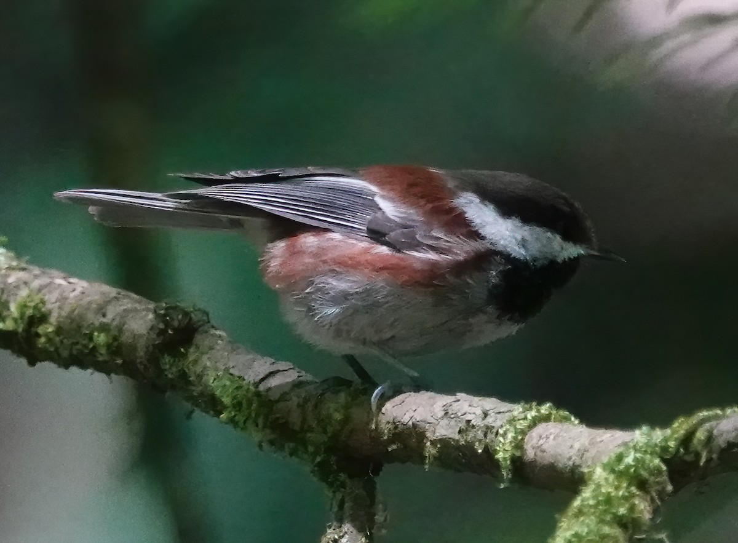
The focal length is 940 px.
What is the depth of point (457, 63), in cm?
20.2
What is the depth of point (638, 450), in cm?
13.7
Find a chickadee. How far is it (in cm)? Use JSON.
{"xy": [382, 250], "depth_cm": 18.6}
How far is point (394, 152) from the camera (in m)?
0.21
